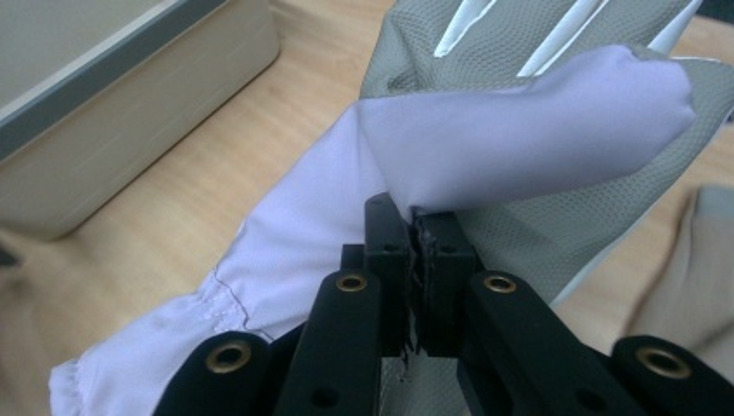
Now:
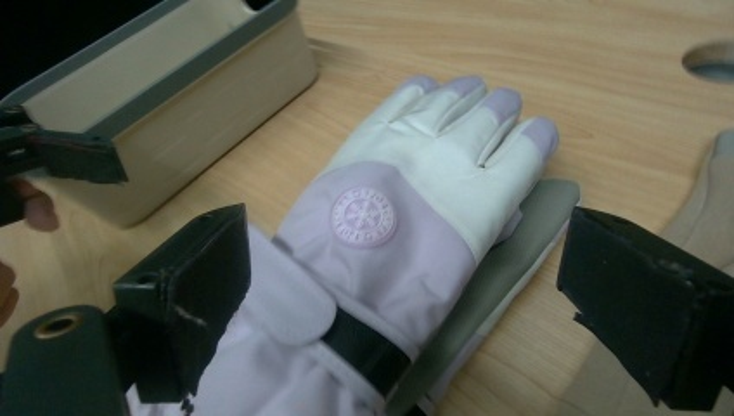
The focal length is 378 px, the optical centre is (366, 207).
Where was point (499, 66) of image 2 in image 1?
hidden
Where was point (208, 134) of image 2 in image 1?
[151, 126]
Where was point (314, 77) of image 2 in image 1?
[276, 53]
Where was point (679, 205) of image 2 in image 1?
[662, 257]
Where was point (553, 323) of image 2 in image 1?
hidden
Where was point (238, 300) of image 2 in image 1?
on the gripper
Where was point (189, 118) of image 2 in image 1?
[127, 110]
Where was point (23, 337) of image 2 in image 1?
on the gripper
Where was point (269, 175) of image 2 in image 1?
[231, 182]
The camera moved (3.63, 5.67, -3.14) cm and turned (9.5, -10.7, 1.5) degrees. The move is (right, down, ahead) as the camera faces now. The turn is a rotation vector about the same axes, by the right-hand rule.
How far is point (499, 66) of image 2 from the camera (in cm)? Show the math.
In image 1: hidden, so can't triangulate
Estimated depth ≈ 32.1 cm
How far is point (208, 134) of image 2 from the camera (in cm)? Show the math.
In image 1: (151, 126)
Lens distortion: small
Corrected for the turn = (151, 126) rotated by (-9.5, 10.7, -1.5) degrees = (238, 198)
Shift in y = 198 - 134 = 64 px
Pixels from centre = 198 - 207 = -9 px
Depth = (focal length * move down - pixels from centre * move ahead) / shift = (378 * 5.67 - (-9) * (-3.14)) / 64 = (2143.26 - 28.26) / 64 = 2115 / 64 = 33.0 cm
